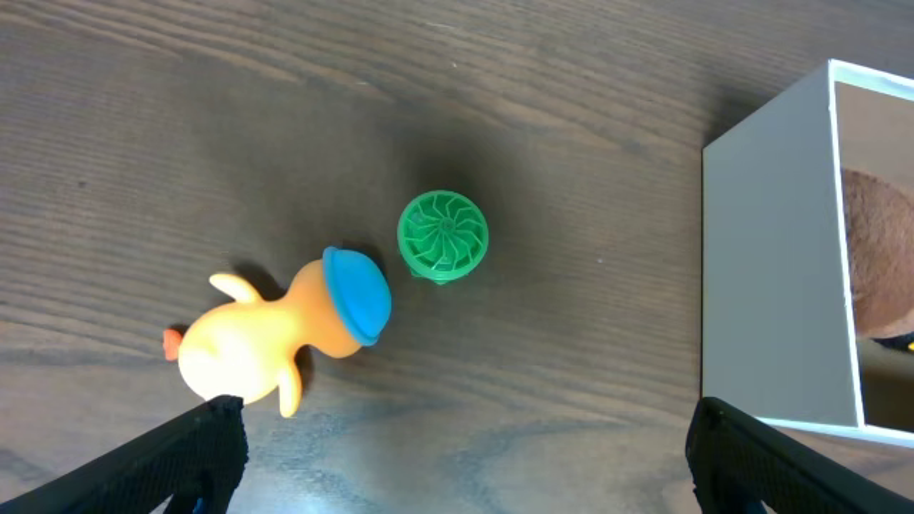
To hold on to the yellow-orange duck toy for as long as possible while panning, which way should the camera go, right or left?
left
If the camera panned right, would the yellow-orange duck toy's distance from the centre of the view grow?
yes
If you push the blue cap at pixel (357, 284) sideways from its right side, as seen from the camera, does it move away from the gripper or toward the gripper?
away from the gripper
